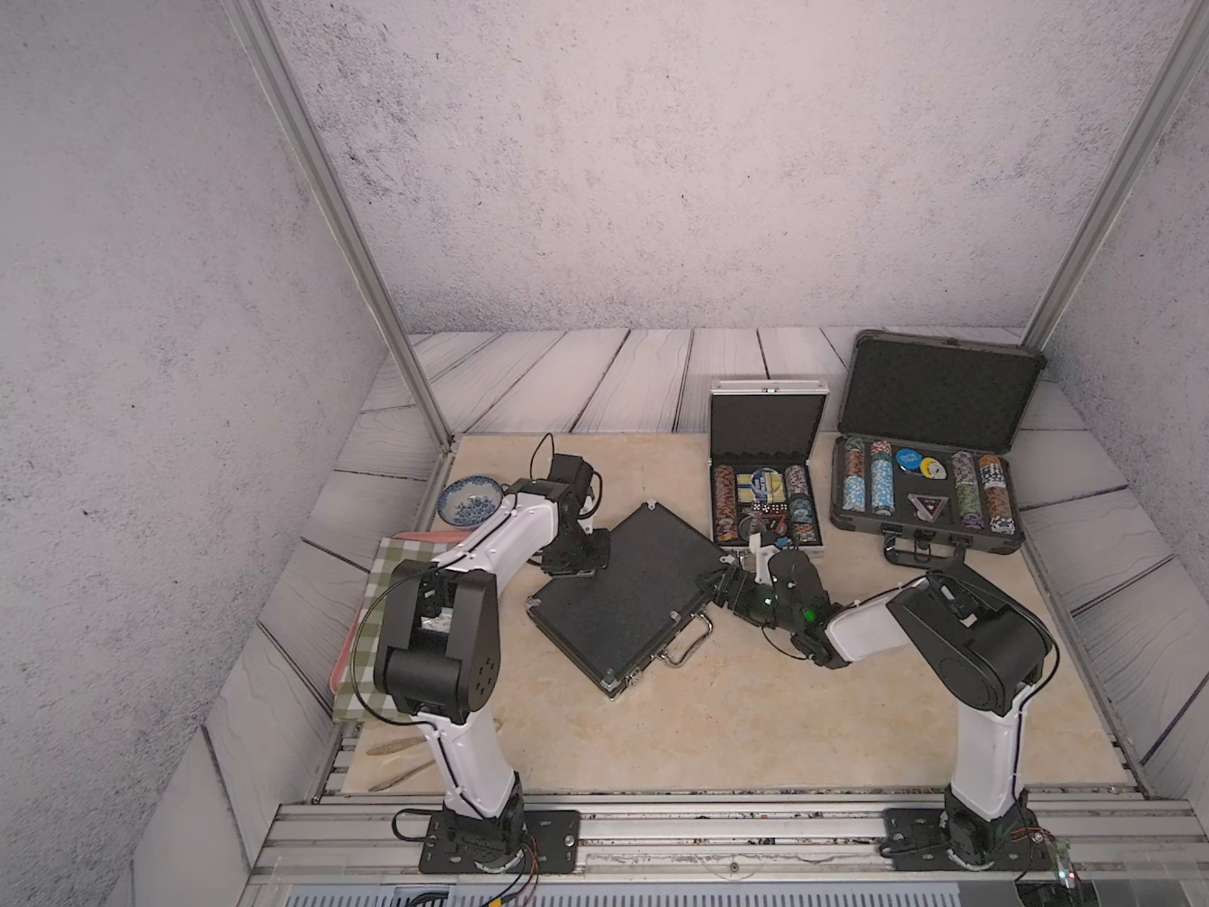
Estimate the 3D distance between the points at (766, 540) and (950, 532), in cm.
35.7
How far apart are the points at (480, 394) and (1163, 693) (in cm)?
126.3
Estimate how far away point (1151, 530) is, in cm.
83.2
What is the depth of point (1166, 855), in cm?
73.2
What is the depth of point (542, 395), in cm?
119.9
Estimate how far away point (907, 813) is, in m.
0.760
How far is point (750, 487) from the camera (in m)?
1.111
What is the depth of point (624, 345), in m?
1.109
